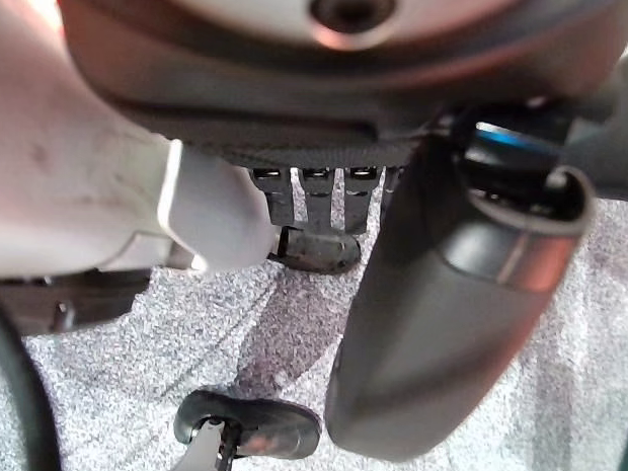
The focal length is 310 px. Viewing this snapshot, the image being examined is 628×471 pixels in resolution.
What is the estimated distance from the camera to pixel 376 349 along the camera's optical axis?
0.067m

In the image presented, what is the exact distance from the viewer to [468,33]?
0.141 ft

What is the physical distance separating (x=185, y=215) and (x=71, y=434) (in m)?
0.506

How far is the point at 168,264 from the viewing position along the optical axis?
142mm

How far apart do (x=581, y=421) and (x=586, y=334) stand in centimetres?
13.1

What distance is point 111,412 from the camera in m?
0.430

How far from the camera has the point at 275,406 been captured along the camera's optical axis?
0.417m

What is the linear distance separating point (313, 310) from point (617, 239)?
47.0 cm

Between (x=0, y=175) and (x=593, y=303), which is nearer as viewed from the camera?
(x=0, y=175)

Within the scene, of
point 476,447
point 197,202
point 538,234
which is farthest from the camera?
point 476,447

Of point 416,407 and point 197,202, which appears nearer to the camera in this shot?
point 416,407

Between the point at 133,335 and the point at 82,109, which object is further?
the point at 133,335

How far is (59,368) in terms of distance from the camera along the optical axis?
1.413 feet

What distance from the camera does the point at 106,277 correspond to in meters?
0.122

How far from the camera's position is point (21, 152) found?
6.8cm

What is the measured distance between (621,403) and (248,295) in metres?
0.583

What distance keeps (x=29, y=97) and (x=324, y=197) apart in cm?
10.3

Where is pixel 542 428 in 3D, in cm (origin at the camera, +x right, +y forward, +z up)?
(33.9, 42.3, -28.6)

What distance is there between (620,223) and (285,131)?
0.605 meters

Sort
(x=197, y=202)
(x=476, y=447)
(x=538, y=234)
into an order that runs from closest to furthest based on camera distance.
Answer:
(x=538, y=234) < (x=197, y=202) < (x=476, y=447)

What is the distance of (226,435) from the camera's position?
0.366 m

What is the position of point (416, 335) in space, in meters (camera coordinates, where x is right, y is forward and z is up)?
(0.021, 0.060, -0.020)

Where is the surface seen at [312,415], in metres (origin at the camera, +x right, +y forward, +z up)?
(-0.001, 0.426, -0.257)
